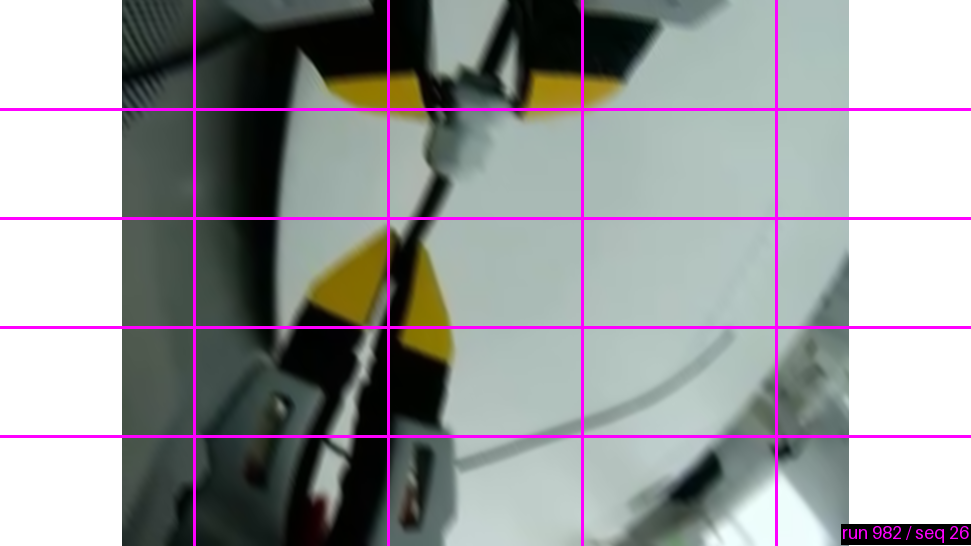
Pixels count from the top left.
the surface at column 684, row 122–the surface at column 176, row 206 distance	39.1 centimetres
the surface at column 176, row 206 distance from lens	20.0 centimetres
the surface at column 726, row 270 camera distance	50.1 centimetres
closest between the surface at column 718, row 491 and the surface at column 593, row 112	The surface at column 593, row 112
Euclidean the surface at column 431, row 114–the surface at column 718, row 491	188.8 centimetres
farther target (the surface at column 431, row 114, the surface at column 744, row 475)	The surface at column 744, row 475
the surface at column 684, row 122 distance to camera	32.8 centimetres
